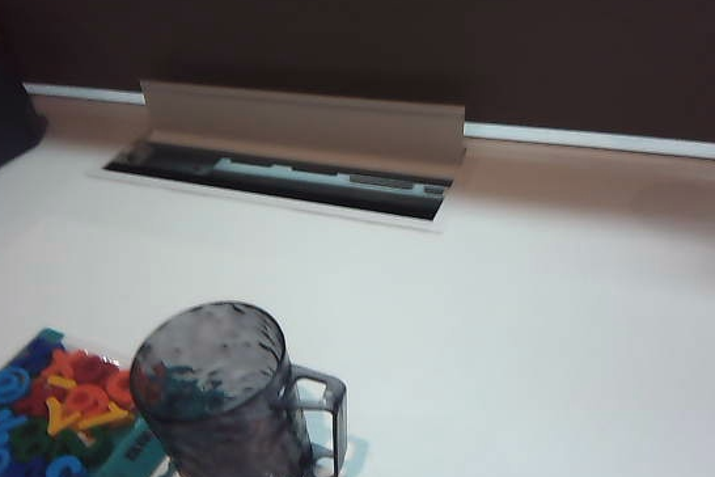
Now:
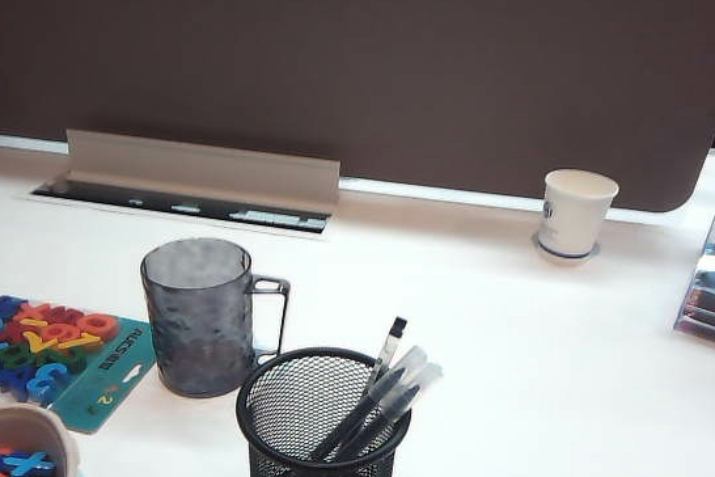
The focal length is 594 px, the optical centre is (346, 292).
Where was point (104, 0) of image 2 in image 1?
out of view
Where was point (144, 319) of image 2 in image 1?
hidden
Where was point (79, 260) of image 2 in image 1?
[135, 270]
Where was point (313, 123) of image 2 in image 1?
[429, 53]
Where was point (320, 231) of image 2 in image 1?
[432, 215]
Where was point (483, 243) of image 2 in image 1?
[681, 229]
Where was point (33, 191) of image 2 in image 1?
[107, 165]
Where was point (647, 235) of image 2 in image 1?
out of view
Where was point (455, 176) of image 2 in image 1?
[640, 116]
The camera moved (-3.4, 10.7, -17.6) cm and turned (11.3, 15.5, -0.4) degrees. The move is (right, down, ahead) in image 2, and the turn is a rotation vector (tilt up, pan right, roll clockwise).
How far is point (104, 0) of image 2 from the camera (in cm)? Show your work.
In image 1: out of view, so can't triangulate
Depth ≈ 71.6 cm
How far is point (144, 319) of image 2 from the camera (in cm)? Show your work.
In image 1: hidden, so can't triangulate
Depth ≈ 52.8 cm
